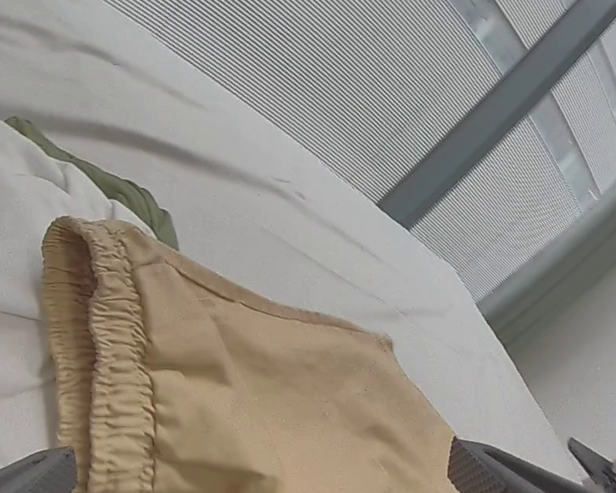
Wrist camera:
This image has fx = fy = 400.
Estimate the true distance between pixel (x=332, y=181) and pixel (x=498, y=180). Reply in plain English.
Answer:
roughly 31.7 inches
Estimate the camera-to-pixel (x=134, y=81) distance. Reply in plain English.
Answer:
Around 21.4 inches.
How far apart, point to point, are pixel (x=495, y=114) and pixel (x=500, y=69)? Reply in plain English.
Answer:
The distance is about 7.1 inches.
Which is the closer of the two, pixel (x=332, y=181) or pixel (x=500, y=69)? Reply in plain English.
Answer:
Pixel (x=332, y=181), by the look of it.
